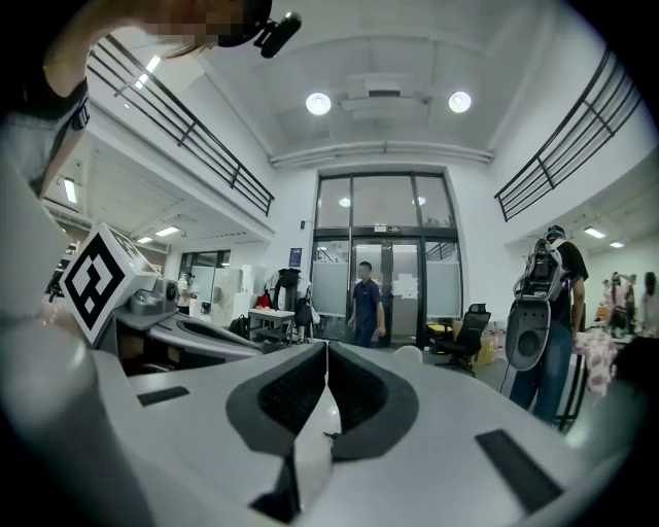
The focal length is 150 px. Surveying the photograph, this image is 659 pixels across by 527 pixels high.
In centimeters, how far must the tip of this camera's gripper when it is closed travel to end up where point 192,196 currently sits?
281.0

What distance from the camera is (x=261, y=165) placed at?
3314 mm

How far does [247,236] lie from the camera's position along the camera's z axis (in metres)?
3.733

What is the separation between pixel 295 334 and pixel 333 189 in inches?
141.57

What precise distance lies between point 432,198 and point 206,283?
6.875 metres

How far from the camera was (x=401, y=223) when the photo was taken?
330.2cm

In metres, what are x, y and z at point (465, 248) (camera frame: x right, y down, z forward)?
(2.828, -0.406, 2.586)

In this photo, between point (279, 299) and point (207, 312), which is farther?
point (207, 312)

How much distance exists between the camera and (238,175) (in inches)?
103.96

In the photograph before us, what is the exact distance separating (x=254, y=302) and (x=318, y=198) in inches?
117.96

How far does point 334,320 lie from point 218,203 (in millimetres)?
3177

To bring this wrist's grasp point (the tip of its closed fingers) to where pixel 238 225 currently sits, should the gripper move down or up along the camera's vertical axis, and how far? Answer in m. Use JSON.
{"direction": "up", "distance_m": 0.906}

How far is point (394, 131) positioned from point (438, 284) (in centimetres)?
382.7

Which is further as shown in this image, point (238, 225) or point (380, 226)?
point (380, 226)

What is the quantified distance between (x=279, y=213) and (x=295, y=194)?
2.097 ft

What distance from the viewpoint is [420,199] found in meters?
3.307

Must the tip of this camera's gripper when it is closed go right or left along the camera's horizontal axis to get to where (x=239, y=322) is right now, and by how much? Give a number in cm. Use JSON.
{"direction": "left", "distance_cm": 126.7}

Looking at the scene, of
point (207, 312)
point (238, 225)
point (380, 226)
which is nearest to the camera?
point (238, 225)

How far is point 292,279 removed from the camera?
115.44 inches

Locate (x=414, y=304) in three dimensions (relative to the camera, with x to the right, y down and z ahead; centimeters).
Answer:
(176.6, 74.6, 293.6)

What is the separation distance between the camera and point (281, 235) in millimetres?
3555

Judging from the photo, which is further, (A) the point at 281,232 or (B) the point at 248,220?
(A) the point at 281,232

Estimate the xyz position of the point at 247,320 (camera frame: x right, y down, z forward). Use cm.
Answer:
(-127.1, 82.1, 220.0)

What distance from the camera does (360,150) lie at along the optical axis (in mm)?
3208

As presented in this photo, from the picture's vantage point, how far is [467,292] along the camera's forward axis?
247.1 centimetres

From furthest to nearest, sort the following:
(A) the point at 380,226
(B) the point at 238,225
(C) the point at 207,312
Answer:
(C) the point at 207,312, (A) the point at 380,226, (B) the point at 238,225

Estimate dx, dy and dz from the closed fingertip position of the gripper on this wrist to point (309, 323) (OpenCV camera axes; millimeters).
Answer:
(-357, 979, 2668)
